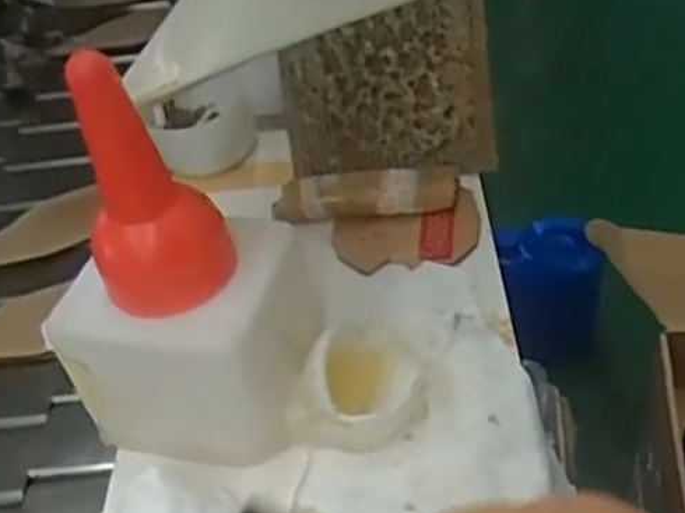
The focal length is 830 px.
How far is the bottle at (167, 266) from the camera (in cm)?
44.9
